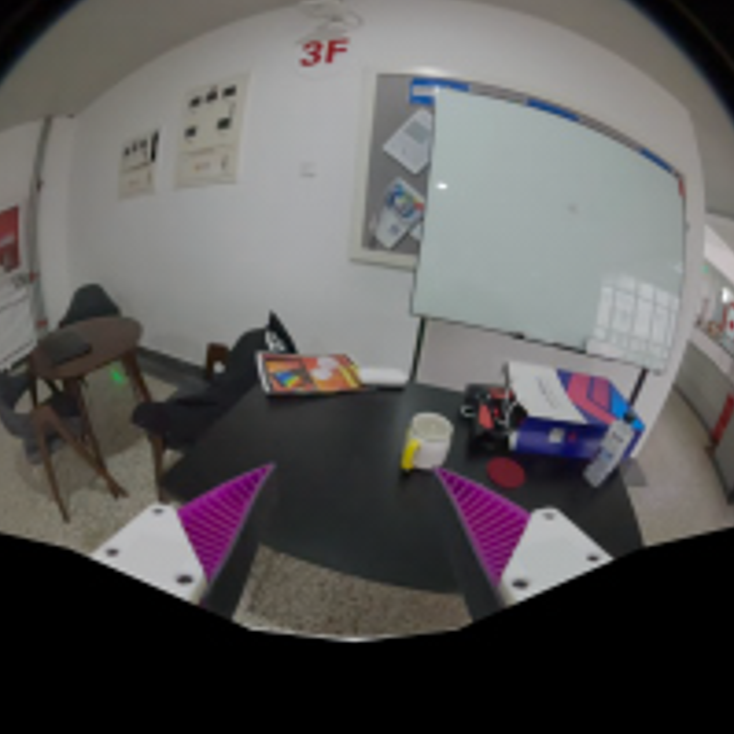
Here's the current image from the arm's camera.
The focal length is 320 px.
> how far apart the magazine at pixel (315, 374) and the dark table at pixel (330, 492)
about 41.3 cm
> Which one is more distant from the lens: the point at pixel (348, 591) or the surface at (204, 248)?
the surface at (204, 248)
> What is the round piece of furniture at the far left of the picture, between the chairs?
A small brown table
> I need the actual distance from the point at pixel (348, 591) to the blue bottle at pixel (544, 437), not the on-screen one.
about 93.7 cm
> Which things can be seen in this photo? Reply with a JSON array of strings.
["whiteboard", "notice board", "wall posters", "black table", "mug", "box", "red disc", "magazine or book", "round brown table", "chairs", "gripper fingers"]
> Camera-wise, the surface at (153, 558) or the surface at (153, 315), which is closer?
the surface at (153, 558)
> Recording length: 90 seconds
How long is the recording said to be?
The recording is 90 seconds long.
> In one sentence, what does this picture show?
A gripper with two purple ribbed fingers faces a black table holding a mug, a box and other items, in a room with a whiteboard and posters on the wall.
